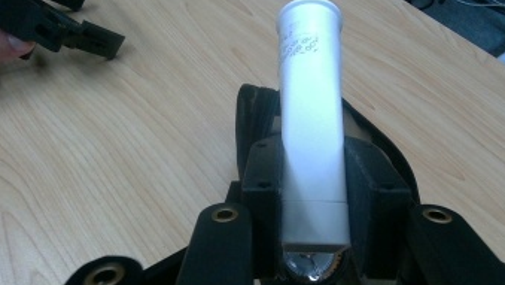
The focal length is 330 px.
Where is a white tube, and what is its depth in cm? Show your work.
Location: (309, 120)
Opposite edges: (282, 125), (342, 124)
Size in pixels = √((342 − 282)² + (125 − 124)²) = 60 px
True size ≈ 1.9 cm
Distance from the camera = focal length × true size / size in pixels = 330 × 1.9 / 60 = 10.4 cm
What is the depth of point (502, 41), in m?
1.473
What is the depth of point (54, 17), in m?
0.236
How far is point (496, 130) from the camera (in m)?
0.312
